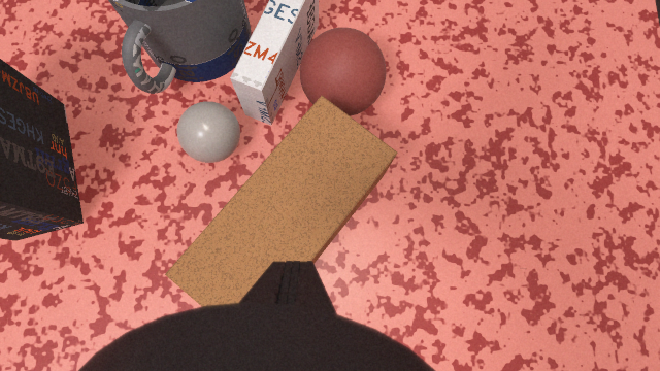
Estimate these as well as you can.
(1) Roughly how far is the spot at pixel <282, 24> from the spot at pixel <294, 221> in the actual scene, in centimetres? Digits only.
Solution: 11.9
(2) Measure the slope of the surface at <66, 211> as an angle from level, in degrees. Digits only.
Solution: 90
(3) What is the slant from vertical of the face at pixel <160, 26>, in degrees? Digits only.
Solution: 0
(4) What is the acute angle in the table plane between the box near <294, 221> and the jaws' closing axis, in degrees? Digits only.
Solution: 51
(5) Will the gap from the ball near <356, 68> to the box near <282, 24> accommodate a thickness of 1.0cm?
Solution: No.
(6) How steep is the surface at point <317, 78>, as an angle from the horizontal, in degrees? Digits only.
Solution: 51
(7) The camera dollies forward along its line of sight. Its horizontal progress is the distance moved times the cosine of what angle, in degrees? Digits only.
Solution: 77
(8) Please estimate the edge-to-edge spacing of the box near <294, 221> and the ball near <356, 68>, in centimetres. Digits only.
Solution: 0.5
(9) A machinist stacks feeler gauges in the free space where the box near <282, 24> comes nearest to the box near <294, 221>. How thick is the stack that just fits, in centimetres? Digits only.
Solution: 2.9
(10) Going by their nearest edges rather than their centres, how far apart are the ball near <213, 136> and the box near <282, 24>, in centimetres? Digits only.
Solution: 0.8
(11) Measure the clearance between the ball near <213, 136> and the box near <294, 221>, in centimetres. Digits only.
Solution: 3.1
